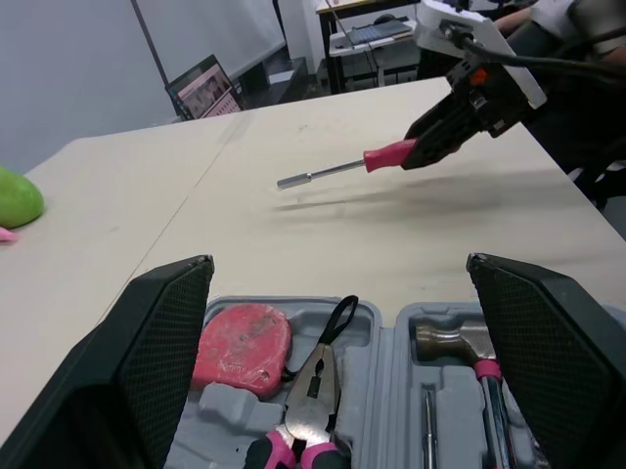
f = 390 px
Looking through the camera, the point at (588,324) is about 62 mm away.
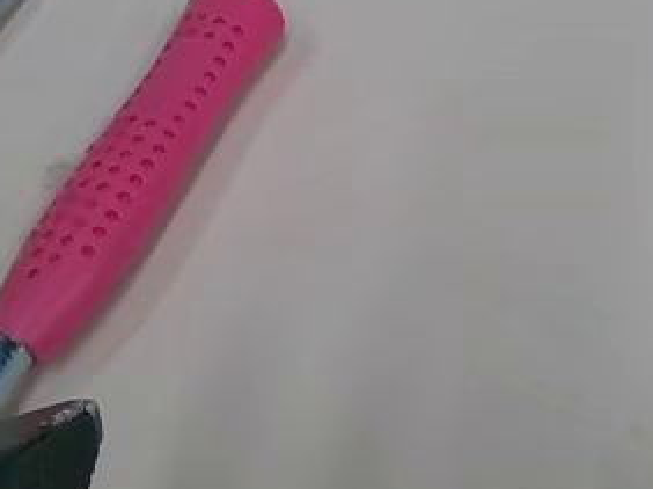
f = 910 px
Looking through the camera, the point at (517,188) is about 192 mm away.
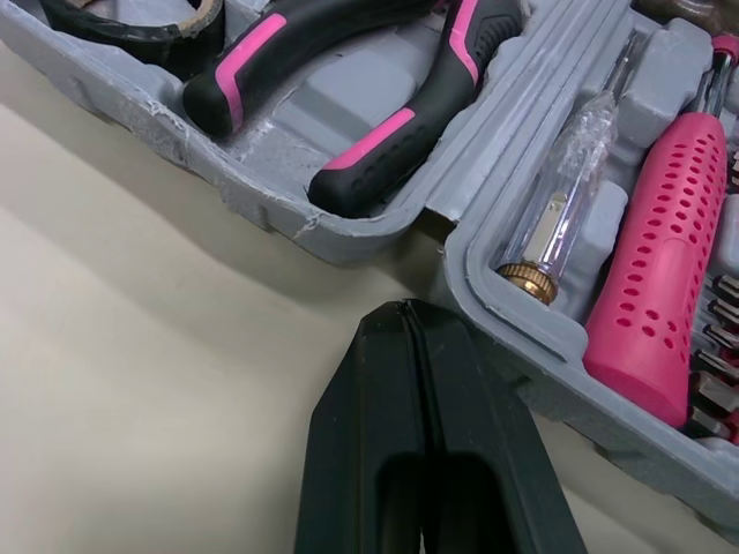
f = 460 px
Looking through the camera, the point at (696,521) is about 92 mm away.
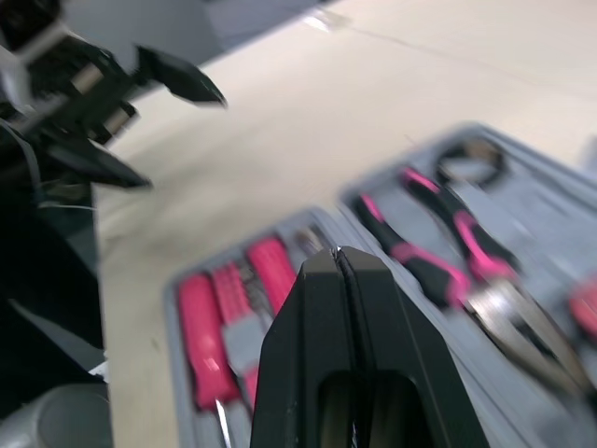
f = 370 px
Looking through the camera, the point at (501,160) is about 241 mm away.
